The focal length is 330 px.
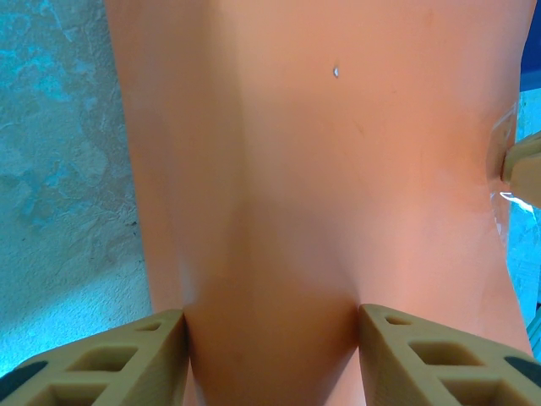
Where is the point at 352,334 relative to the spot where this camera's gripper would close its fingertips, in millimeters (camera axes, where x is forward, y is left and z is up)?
(2, -24, -5)

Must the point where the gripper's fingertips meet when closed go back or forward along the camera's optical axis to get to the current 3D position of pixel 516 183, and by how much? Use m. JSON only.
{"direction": "forward", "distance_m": 0.036}

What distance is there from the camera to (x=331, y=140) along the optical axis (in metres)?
0.092

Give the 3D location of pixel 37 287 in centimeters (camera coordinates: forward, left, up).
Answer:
(10.0, 7.0, -2.6)

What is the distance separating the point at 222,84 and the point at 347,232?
2.10 inches

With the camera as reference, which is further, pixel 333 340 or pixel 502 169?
pixel 502 169

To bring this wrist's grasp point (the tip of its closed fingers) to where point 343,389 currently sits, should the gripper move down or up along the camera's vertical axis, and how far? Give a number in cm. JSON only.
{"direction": "down", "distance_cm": 2.1}

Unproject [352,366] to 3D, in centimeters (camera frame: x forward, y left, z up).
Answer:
(9.7, -2.5, -4.9)

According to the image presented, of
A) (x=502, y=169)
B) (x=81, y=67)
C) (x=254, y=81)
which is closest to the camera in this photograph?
(x=254, y=81)

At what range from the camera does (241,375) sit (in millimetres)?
82

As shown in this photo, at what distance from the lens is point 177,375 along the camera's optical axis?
0.082 meters

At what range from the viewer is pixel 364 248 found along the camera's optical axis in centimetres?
10.3

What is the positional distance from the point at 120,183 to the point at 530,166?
5.94 inches

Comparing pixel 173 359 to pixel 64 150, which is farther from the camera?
pixel 64 150

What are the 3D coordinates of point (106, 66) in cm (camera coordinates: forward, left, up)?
(10.4, 5.1, 4.3)

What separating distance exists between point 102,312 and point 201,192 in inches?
2.57

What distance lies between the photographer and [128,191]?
113mm

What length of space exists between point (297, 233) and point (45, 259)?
0.078m

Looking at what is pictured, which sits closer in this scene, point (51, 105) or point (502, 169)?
point (51, 105)

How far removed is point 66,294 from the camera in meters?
0.105

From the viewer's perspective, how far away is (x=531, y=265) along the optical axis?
46.1cm

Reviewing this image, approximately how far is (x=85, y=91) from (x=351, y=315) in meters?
0.105

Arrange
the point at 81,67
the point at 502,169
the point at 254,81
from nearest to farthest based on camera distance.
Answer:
the point at 254,81 → the point at 81,67 → the point at 502,169

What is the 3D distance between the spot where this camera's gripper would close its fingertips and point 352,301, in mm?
25

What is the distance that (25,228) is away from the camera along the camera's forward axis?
0.096 m

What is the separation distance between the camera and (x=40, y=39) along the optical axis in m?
0.093
